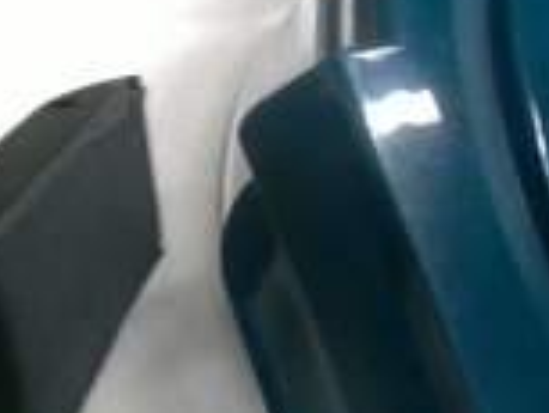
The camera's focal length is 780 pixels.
Operator: Less than 20 centimeters from the camera: is that where point [543, 145] is?
a) Yes
b) No
Robot: a
Operator: ok so point [252, 389] and point [382, 116], which one is further away from the camera in this shot
a) point [252, 389]
b) point [382, 116]
Robot: a
Operator: Which lies at the greater depth: point [130, 357] or point [299, 159]?
a) point [130, 357]
b) point [299, 159]
Robot: a
Operator: Tell me the distance between the camera and point [335, 220].
a) 7.2 centimeters
b) 4.4 centimeters
c) 11.9 centimeters
d) 2.6 centimeters
Robot: a
Operator: I'd like to know the distance between point [493, 371] and point [335, 220].
a) 3.1 centimeters
b) 1.9 centimeters
Robot: b
Operator: Determine the distance from point [382, 116] to point [299, 159].
a) 2.0 centimeters
b) 1.0 centimeters
Robot: b
